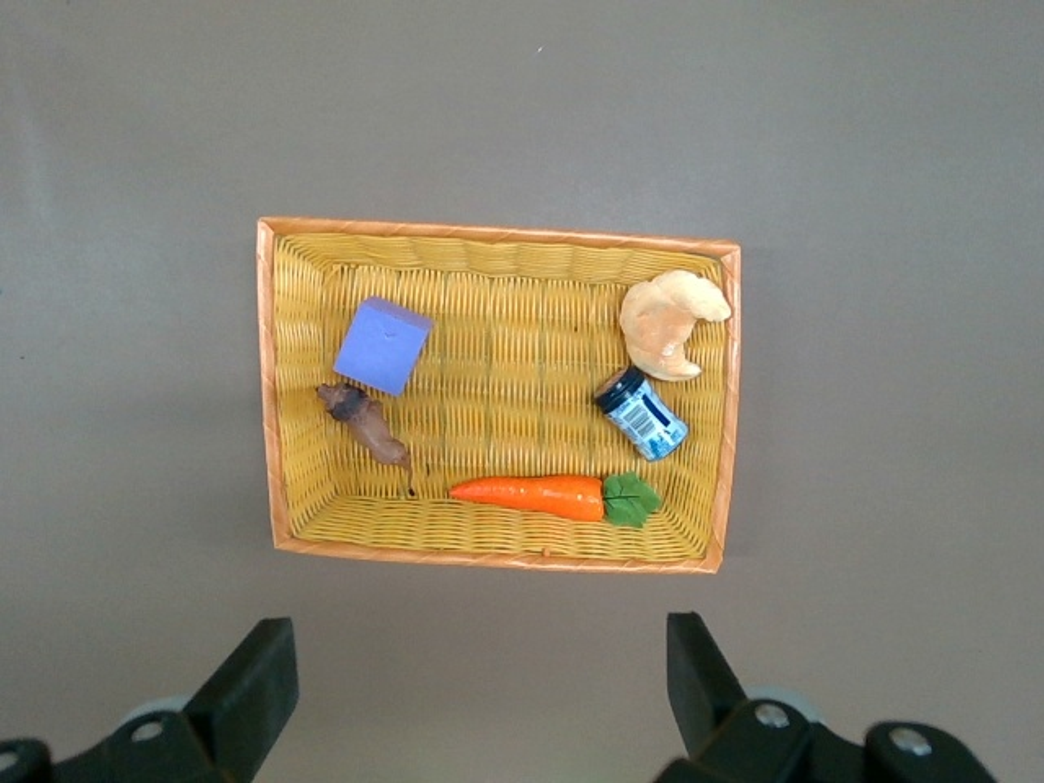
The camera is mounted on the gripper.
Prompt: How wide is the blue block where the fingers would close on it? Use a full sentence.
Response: The physical width of the blue block comes out to 0.06 metres.

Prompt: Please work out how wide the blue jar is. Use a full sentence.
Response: The real width of the blue jar is roughly 0.04 metres.

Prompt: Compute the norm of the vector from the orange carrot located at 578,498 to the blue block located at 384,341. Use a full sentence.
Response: The real-world distance between the orange carrot located at 578,498 and the blue block located at 384,341 is approximately 0.22 metres.

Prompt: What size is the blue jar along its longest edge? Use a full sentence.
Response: In real life, the blue jar is about 0.08 metres long.

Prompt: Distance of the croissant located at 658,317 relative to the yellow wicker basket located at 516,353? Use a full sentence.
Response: Going straight from the yellow wicker basket located at 516,353 to the croissant located at 658,317 covers 0.13 metres.

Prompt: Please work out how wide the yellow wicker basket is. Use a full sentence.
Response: The real-world width of the yellow wicker basket is close to 0.39 metres.

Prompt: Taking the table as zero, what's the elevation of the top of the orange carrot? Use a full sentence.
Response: Measured up from the table, the highest point of the orange carrot is at 0.04 metres.

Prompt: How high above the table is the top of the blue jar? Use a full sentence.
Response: Measured up from the table, the highest point of the blue jar is at 0.05 metres.

